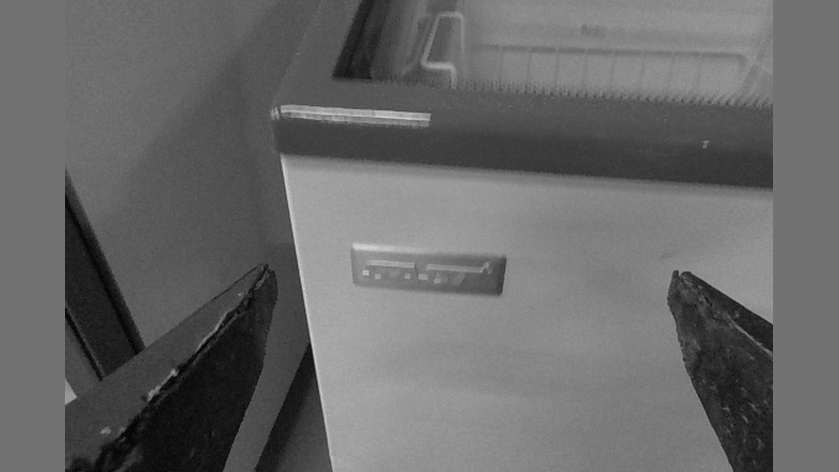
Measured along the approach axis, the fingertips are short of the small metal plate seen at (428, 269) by 0.106 meters.
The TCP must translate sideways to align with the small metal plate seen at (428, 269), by 0.008 meters to the left.
